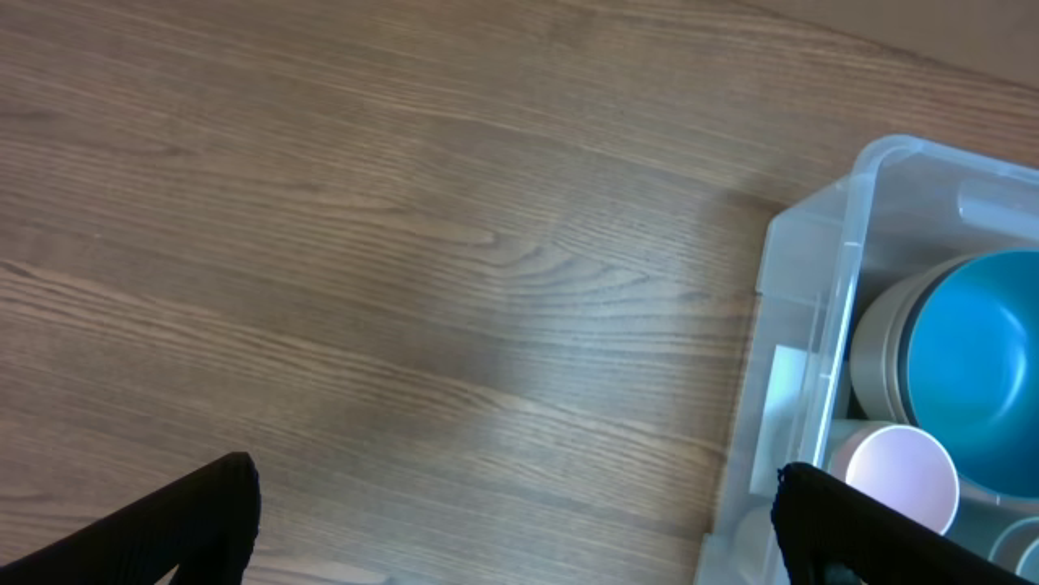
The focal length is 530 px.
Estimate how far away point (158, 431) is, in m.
0.409
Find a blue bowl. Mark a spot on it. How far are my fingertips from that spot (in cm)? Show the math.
Where the fingertips would meet: at (517, 481), depth ≈ 9.5 cm
Blue bowl: at (968, 376), depth ≈ 41.7 cm
Forward = object depth − fingertip depth = 41.7 − 9.5 = 32.2 cm
Right of the fingertips ≈ 35.7 cm
Down from the fingertips ≈ 3.1 cm
Distance = √(forward² + right² + down²) = √(32.2² + 35.7² + 3.1²) = 48.2 cm
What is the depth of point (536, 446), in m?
0.428
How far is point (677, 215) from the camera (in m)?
0.446
